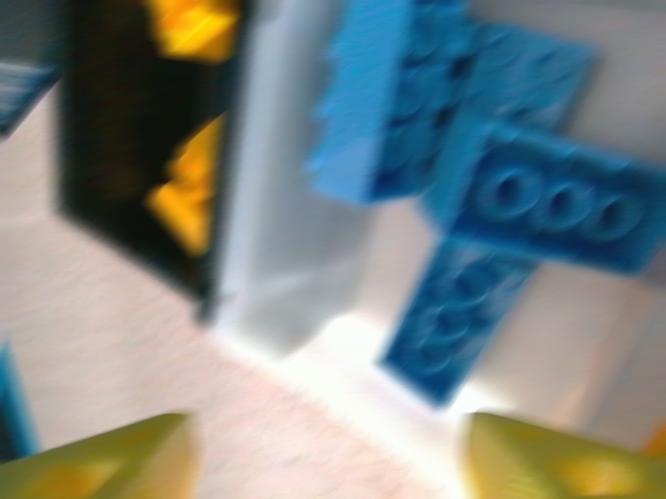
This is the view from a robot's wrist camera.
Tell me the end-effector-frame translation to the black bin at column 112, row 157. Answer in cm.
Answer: 10.7 to the left, 2.1 up, 15.7 forward
